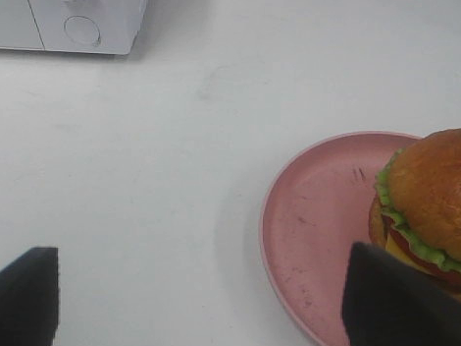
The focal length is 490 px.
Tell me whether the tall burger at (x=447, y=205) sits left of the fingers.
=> No.
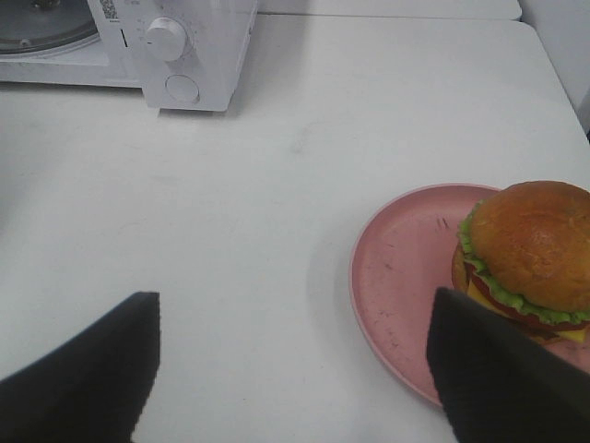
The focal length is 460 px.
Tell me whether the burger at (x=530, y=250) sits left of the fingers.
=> No.
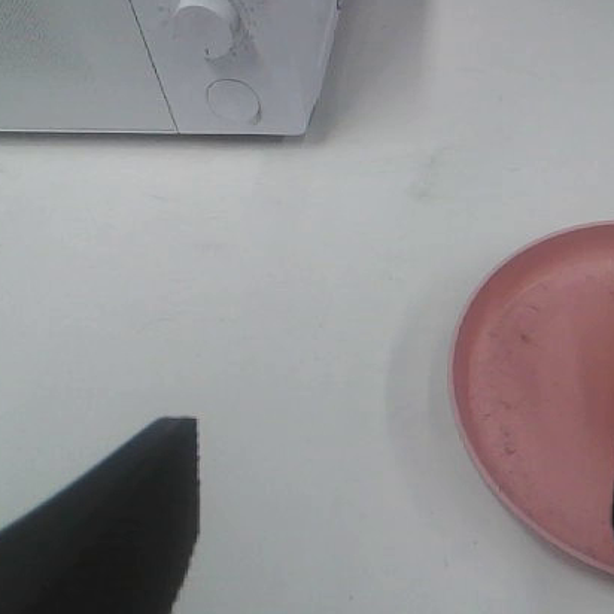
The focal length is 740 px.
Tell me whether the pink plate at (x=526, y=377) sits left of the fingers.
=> No.
